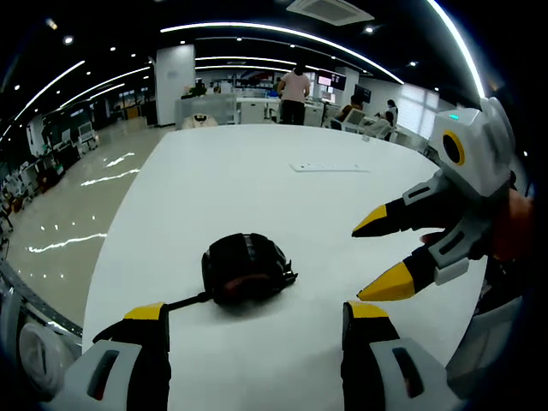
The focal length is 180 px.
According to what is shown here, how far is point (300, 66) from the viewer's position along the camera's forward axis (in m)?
2.153

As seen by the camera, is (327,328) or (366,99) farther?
(366,99)

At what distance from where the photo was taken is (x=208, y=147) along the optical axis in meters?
0.597

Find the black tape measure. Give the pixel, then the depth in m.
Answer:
[247,268], 0.153 m

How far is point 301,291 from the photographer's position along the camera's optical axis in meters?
0.218

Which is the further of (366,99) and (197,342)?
(366,99)

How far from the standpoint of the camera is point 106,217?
1.506 metres

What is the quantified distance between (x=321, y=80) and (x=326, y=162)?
11.574ft

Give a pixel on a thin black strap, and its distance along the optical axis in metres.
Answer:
[185, 302], 0.193 metres

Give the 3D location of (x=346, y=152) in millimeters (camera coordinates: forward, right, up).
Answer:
(673, 354, 264)

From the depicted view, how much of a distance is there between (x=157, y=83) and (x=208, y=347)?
6.155 metres

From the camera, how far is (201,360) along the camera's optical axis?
5.56 inches

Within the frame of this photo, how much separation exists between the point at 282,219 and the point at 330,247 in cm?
9.7

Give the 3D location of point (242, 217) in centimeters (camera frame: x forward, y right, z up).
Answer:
(32.2, -3.3, -0.2)

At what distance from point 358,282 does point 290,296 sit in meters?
0.105

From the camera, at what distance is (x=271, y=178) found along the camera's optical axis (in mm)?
436

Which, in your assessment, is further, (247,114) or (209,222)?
(247,114)

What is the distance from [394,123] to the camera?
279.1 centimetres

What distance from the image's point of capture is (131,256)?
23.4 centimetres
